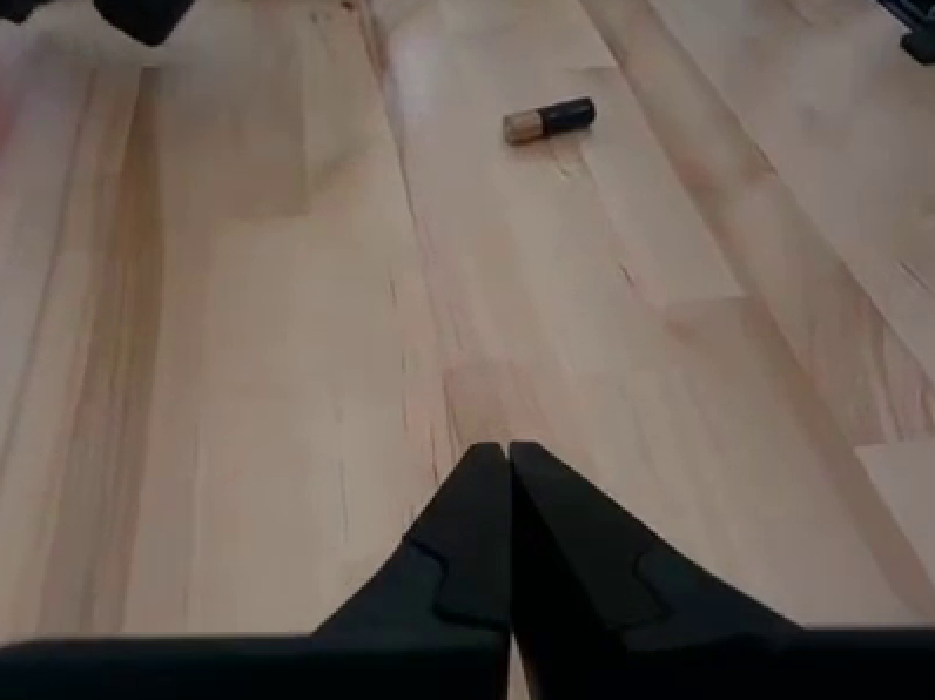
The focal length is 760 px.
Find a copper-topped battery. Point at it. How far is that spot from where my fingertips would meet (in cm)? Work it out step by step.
Where the fingertips would meet: pixel (515, 480), depth: about 11.0 cm
Copper-topped battery: pixel (567, 116), depth: about 39.3 cm
Ahead = object depth - fingertip depth = 39.3 - 11.0 = 28.3 cm
Right of the fingertips: about 5.3 cm
Down from the fingertips: about -13.9 cm
Distance = sqrt(ahead^2 + right^2 + down^2) = sqrt(28.3^2 + 5.3^2 + (-13.9)^2) = 32.0 cm
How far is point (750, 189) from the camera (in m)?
0.369
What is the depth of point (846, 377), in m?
0.293
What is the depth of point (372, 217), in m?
0.355
